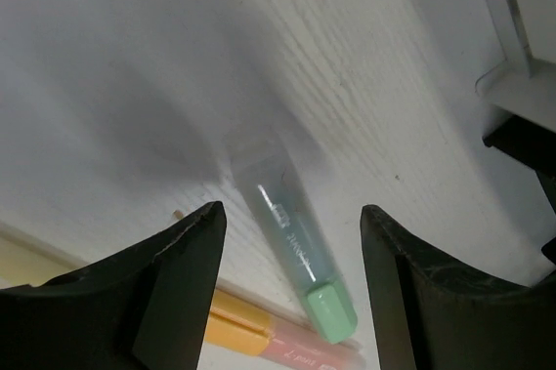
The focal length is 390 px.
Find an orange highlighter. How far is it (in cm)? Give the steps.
Pixel: (239, 326)
Edges: (275, 361), (292, 323)
Apparent size = sqrt((292 - 275)^2 + (361 - 323)^2) = 42 px
Real size: about 2.1 cm
Distance from the camera = focal length * real size / apparent size = 390 * 2.1 / 42 = 19.5 cm
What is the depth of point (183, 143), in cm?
15.3
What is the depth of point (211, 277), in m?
0.129
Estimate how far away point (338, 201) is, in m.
0.183
